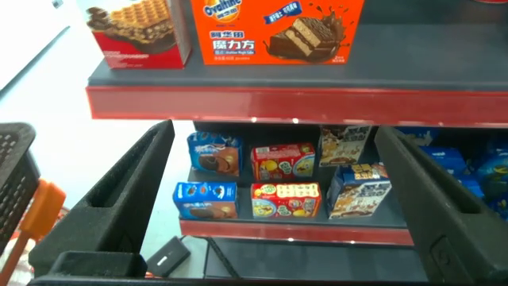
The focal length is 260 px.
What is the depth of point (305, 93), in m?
0.287
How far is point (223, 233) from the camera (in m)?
0.614
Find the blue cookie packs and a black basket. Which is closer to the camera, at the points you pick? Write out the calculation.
Blue cookie packs: at (205, 198), depth ~ 55.3 cm
Black basket: at (14, 183), depth ~ 31.3 cm
Depths: 31.3 < 55.3
Closer to the camera: black basket
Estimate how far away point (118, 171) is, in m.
0.092
